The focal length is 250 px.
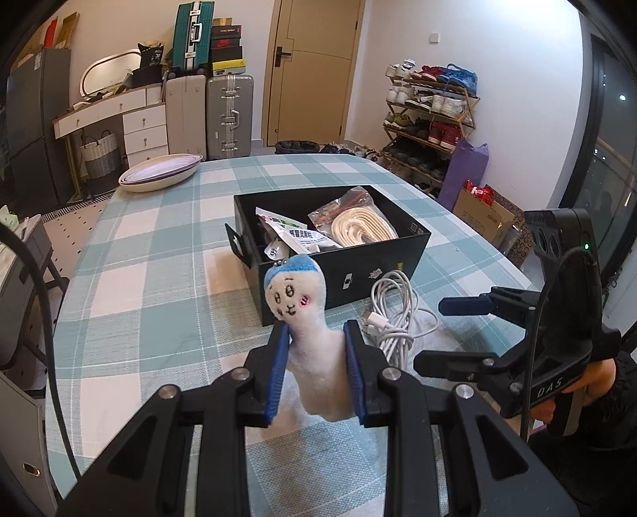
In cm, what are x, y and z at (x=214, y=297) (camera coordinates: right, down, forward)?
(-10.3, 3.3, 22.9)

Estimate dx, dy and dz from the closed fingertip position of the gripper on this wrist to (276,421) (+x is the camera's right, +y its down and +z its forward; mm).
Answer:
(-29, 79, 17)

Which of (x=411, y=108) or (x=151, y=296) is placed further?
(x=411, y=108)

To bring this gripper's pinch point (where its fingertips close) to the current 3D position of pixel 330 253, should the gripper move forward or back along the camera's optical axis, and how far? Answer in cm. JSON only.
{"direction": "forward", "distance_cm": 5.7}

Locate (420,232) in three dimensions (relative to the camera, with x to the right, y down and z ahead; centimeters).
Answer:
(11.0, -3.4, 24.3)

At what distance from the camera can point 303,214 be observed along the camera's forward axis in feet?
0.95

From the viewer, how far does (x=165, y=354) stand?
17.0 cm

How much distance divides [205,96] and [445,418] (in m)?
1.95

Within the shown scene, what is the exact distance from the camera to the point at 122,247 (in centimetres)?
26.2

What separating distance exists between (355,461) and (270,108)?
98.41 inches

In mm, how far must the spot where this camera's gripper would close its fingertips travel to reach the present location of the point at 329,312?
104

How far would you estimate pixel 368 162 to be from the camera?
665mm

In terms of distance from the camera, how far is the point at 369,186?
30.4cm

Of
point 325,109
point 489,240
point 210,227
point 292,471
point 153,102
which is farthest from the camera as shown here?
point 325,109

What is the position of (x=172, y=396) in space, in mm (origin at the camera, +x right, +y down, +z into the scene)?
(-48, 44, 62)

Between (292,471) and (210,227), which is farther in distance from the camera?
(210,227)

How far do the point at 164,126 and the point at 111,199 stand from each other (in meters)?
1.43

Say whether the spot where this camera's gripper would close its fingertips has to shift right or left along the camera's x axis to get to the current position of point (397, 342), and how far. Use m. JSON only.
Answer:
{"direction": "right", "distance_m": 0.064}

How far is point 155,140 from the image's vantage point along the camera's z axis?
132.7 cm

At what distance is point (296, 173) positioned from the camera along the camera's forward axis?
511 mm

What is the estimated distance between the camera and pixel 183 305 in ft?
0.70

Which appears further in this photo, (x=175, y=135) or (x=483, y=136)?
(x=175, y=135)

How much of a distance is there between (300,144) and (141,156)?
1216 millimetres

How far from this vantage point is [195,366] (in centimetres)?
17.0

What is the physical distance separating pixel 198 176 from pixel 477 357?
0.55m

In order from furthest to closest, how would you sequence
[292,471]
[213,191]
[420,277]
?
1. [213,191]
2. [420,277]
3. [292,471]

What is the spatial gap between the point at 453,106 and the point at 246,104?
55.06 inches
